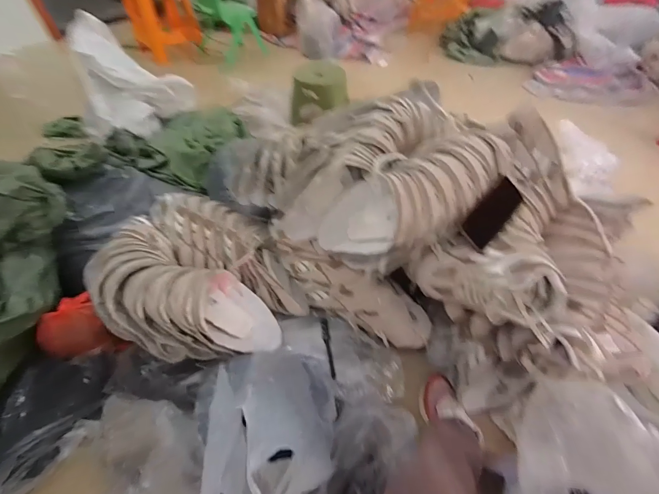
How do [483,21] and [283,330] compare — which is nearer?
[283,330]

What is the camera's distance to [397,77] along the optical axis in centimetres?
216.3

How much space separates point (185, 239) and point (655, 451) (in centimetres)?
100.9

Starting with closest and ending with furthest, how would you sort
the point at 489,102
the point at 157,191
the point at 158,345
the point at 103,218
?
the point at 158,345 < the point at 103,218 < the point at 157,191 < the point at 489,102

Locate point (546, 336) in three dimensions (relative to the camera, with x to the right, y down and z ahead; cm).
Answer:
(38.5, 16.0, 57.4)

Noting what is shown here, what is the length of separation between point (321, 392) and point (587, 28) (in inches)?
108.16

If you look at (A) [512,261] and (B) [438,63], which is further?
(B) [438,63]

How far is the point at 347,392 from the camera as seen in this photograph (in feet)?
2.311

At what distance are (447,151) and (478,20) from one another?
2.114m

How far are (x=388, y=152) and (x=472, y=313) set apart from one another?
15.52 inches

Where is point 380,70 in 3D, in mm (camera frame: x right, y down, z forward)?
(346, -1184, 2179)

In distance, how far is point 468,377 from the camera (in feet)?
2.532

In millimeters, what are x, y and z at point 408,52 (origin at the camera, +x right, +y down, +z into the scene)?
(514, -1266, 2113)

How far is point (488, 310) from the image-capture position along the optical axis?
589 millimetres

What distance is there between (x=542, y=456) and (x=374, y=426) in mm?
303

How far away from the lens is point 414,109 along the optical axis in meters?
0.732

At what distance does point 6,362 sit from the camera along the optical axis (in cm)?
79.5

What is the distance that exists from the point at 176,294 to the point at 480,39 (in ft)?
8.174

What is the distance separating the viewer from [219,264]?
81.6cm

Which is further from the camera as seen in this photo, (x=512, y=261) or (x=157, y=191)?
(x=157, y=191)

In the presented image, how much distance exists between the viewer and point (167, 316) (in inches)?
26.11

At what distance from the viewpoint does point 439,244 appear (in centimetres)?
66.0

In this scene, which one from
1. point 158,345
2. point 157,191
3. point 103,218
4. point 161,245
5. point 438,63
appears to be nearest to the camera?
point 158,345
